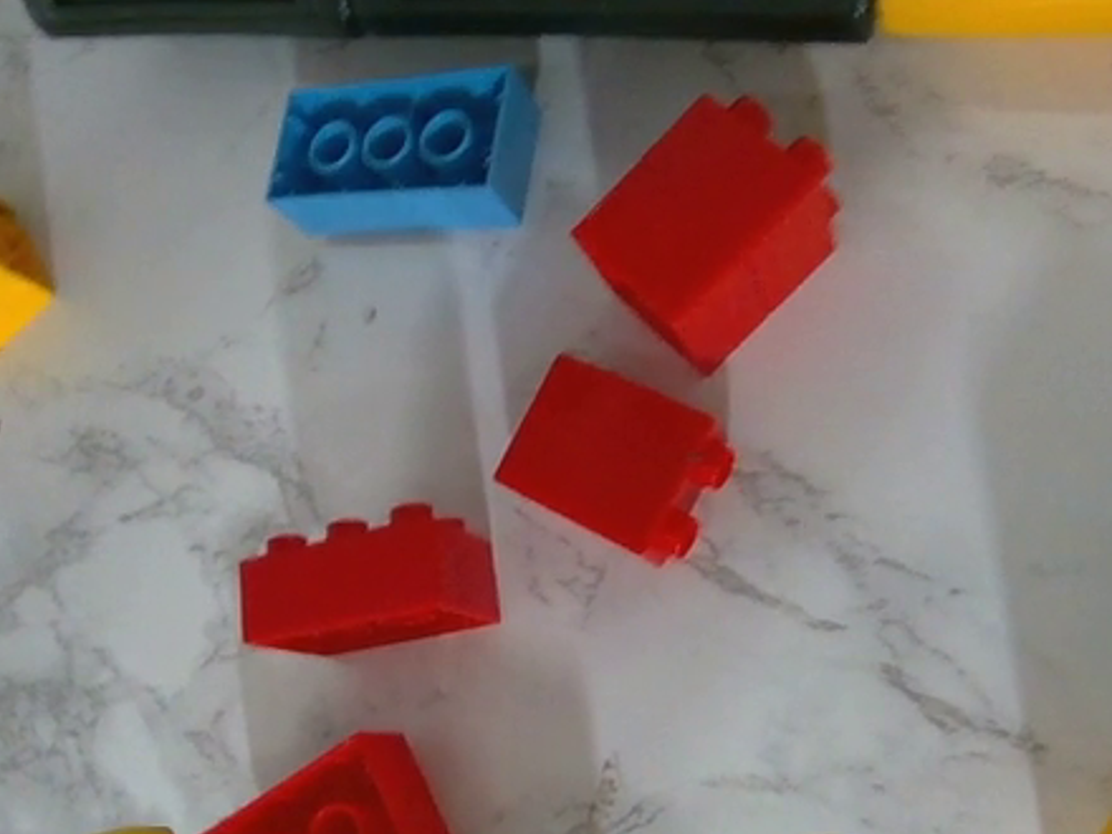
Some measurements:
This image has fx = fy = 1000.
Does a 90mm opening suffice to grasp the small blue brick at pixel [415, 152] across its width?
Yes.
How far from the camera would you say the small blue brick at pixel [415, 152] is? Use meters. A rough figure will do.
Approximately 0.24m.
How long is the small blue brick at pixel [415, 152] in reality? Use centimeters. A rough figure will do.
Approximately 7cm.
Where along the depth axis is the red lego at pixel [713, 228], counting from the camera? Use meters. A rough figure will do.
Approximately 0.19m.
